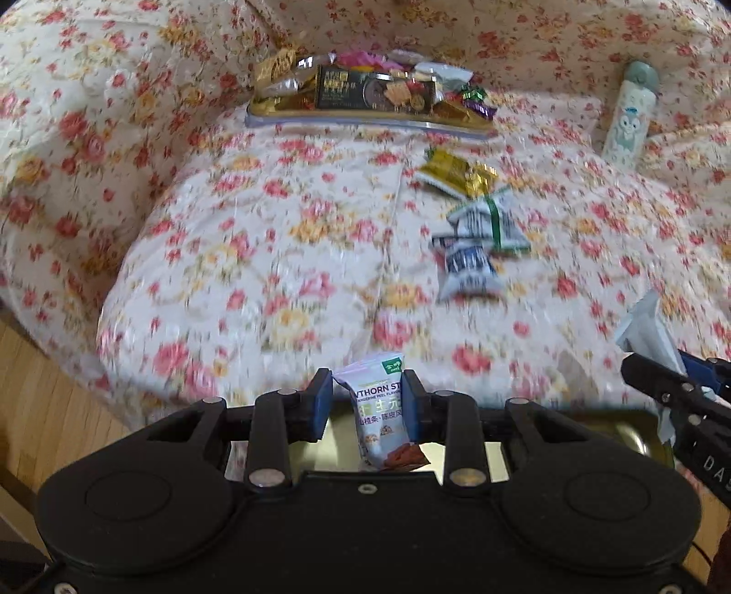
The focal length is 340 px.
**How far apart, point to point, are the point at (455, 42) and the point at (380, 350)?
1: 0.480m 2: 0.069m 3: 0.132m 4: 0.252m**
1

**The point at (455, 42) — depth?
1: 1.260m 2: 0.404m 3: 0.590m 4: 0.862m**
2

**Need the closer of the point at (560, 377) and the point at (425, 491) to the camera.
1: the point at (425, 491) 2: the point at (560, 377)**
1

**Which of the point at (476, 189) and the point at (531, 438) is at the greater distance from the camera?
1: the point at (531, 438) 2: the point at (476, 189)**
2

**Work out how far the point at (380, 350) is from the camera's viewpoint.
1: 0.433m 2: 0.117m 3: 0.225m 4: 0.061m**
3

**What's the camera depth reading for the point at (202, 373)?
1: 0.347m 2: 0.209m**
2

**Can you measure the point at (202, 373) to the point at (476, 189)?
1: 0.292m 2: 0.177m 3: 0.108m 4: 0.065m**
1

